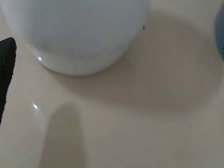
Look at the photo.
Prompt: farther from camera: the spot at pixel (121,158) than the spot at pixel (31,8)?
Response: Yes

Prompt: farther from camera: the spot at pixel (159,11) than the spot at pixel (208,104)?
Response: Yes

Prompt: i need the depth for the spot at pixel (177,103)
Measure in centimeters.
Response: 16.8

